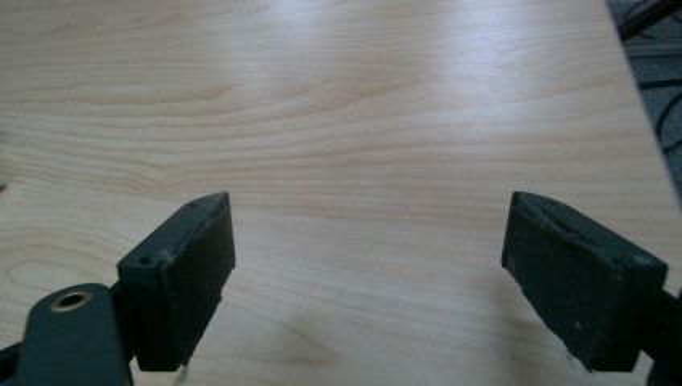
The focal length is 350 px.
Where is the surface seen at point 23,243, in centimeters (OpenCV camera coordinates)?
(-14.7, 2.4, 16.1)

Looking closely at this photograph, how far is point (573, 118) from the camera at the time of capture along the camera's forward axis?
0.472ft

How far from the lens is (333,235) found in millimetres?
132

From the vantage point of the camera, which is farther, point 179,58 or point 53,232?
point 179,58

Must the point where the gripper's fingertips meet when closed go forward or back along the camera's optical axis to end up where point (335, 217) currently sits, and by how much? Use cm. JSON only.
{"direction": "forward", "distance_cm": 2.4}

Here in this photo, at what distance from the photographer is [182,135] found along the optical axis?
187mm

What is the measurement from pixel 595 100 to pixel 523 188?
0.06 metres

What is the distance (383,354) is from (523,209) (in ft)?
0.19

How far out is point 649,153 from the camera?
127 mm

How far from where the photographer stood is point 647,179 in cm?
12.1

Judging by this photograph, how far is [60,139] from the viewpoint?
21.0 cm

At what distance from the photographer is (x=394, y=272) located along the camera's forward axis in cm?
11.8

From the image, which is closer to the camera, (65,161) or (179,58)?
(65,161)

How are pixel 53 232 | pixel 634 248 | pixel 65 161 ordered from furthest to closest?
1. pixel 65 161
2. pixel 53 232
3. pixel 634 248

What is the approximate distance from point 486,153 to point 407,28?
0.11 m

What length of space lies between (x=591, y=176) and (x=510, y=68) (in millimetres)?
70

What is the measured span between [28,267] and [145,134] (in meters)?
0.08

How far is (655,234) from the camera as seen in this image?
0.359 ft

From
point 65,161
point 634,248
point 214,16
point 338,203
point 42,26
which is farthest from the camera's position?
point 42,26

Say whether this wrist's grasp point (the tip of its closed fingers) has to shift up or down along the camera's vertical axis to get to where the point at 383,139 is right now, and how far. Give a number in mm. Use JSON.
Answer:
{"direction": "up", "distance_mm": 31}

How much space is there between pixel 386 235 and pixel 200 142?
0.11 metres

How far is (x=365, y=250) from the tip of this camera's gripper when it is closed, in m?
0.02

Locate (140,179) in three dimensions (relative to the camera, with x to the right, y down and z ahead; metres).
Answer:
(-0.099, -0.007, 0.172)

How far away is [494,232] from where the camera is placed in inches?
4.73

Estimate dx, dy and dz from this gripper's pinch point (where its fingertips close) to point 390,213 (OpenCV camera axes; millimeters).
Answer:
(10, 1, 21)

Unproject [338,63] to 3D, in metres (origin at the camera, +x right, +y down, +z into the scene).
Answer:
(-0.001, -0.074, 0.200)

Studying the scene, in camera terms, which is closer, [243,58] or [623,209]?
[623,209]
